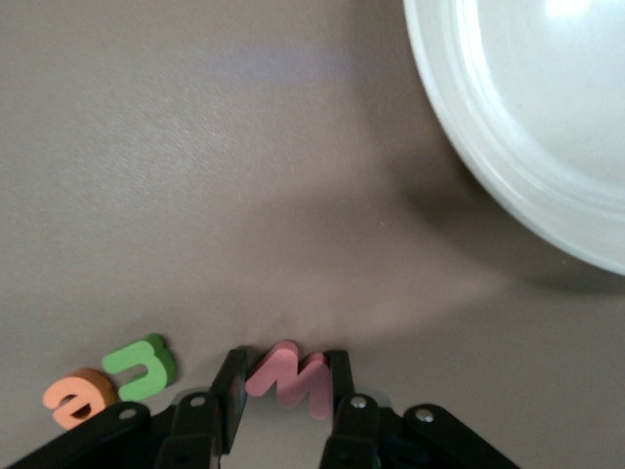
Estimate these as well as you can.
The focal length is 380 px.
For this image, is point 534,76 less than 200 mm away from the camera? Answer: Yes.
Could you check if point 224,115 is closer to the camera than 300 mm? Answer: Yes.
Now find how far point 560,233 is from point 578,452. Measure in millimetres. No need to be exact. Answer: 106 mm.
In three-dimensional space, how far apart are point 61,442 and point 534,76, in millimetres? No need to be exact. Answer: 182 mm.
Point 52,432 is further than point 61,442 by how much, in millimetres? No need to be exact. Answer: 73 mm.
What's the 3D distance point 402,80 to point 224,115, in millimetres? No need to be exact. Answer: 68 mm.
